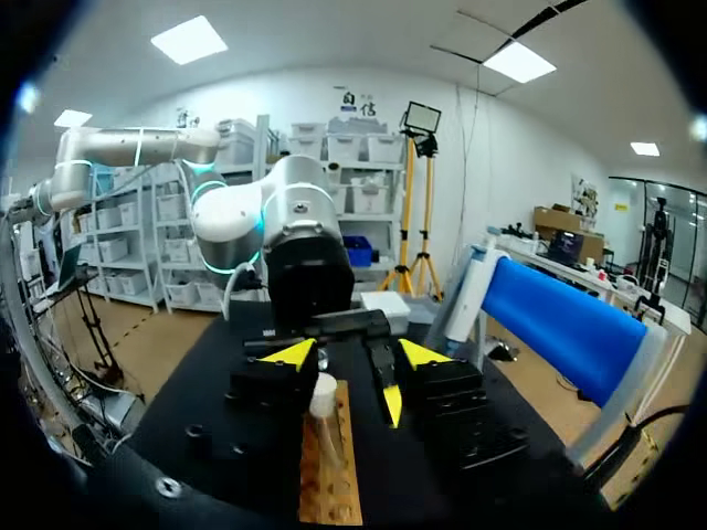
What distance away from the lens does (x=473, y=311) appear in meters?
0.247

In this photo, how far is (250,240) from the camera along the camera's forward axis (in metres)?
0.299

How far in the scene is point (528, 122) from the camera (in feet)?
7.216

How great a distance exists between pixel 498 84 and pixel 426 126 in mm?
1570

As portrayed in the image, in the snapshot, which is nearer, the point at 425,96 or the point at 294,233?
the point at 294,233

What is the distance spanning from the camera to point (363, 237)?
228.0 cm

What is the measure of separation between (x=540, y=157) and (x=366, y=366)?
142.77 inches

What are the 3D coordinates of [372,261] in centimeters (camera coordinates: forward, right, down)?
(197.6, 12.4, 2.6)

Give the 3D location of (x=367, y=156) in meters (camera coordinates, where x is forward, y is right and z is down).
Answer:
(1.796, 0.075, -0.840)

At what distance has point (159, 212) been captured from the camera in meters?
1.594

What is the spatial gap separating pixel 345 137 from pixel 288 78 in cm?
118.8

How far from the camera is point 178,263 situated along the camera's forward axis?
5.828 feet

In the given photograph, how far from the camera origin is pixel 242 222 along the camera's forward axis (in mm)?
273

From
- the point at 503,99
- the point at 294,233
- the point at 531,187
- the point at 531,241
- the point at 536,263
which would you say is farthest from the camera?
the point at 531,187

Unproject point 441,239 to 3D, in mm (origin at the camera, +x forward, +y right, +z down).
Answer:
(2461, 919, -210)

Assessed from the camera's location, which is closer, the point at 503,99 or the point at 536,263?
the point at 536,263

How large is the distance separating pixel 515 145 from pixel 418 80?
150.7 cm

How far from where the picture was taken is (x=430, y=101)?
2083mm

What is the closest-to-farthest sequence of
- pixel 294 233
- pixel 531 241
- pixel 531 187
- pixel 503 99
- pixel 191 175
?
pixel 294 233 → pixel 191 175 → pixel 531 241 → pixel 503 99 → pixel 531 187

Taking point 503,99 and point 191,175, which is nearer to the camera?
point 191,175

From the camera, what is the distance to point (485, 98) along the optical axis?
2.103m

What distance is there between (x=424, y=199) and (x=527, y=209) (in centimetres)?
162.8

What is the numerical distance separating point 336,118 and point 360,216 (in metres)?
1.145
